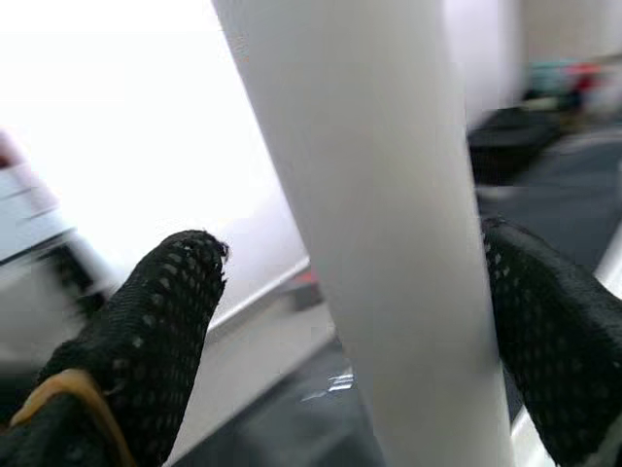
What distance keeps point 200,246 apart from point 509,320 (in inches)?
2.50

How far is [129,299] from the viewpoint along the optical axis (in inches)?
2.53

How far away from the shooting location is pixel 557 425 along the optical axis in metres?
0.060

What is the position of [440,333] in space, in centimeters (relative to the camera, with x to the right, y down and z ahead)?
(2.0, 1.7, 6.2)

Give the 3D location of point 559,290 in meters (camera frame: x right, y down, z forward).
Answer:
(0.038, 0.010, 0.061)

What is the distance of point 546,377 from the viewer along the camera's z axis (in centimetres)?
6.4

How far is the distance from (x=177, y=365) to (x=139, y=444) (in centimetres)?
1.2

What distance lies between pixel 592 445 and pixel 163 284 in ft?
0.224

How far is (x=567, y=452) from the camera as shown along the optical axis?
59 mm

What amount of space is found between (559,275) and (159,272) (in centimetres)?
6.6

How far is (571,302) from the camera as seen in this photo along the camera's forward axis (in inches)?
2.37

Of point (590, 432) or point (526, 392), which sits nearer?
point (590, 432)

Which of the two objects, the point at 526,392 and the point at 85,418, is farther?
the point at 526,392

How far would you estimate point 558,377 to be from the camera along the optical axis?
6.2cm

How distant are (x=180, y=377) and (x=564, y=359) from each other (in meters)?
0.062

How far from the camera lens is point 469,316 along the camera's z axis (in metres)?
0.061

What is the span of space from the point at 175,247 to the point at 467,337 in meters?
0.057

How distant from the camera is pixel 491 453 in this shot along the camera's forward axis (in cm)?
7.2

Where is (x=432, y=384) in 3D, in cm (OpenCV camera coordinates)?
(2.0, 2.6, 6.6)

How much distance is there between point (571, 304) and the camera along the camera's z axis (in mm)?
60
